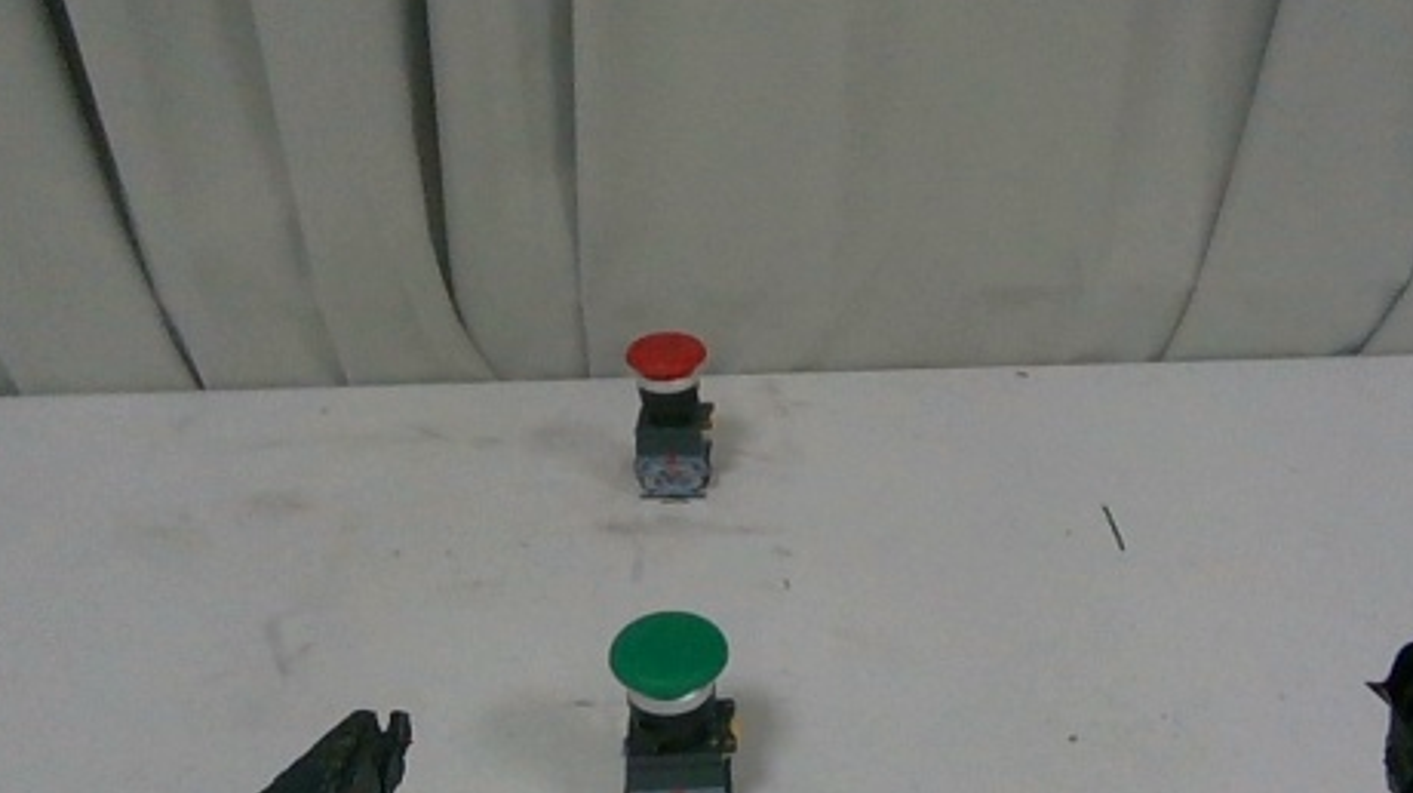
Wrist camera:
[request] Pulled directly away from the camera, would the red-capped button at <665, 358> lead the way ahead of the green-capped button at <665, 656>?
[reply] yes
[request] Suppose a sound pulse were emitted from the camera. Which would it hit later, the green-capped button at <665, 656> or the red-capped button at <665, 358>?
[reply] the red-capped button
